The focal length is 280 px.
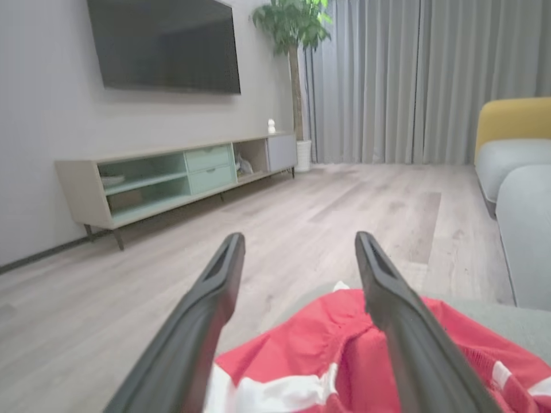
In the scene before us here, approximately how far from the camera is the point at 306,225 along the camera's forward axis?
5.512ft

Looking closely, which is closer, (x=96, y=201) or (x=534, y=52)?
(x=96, y=201)

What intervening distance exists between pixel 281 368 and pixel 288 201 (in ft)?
6.632

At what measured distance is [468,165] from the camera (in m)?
2.891

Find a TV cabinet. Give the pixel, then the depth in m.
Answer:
(171, 172), 1.953 m

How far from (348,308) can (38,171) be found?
1.895m

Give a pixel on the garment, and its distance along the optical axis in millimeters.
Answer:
(326, 355), 183 millimeters

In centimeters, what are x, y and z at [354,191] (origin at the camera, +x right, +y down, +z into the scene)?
(66.8, -12.8, 233.1)

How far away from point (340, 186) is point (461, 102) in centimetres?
174.8

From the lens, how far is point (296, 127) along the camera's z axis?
326.3cm

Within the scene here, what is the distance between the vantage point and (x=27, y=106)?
1.497 meters

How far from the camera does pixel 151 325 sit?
3.109 feet

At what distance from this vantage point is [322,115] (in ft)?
12.333

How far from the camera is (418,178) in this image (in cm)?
255.6

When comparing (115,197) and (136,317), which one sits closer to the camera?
(136,317)

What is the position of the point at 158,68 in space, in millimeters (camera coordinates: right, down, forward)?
(-769, -914, 1942)

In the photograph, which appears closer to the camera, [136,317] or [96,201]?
[136,317]

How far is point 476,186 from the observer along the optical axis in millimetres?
2103

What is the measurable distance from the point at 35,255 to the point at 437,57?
3.830m

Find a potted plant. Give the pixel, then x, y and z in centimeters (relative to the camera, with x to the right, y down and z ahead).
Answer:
[290,35], at (15.8, -179.2, 298.0)
